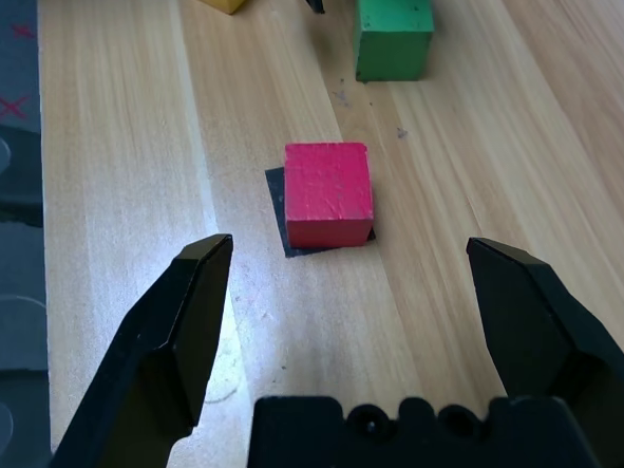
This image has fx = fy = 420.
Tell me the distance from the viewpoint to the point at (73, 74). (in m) 0.269 m.
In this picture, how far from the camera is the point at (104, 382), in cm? 7.1 cm.
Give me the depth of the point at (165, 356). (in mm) 79 mm.
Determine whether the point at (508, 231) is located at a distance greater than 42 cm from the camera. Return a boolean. False
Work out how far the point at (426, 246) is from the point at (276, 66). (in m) 0.153 m.
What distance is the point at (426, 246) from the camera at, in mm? 233 mm.
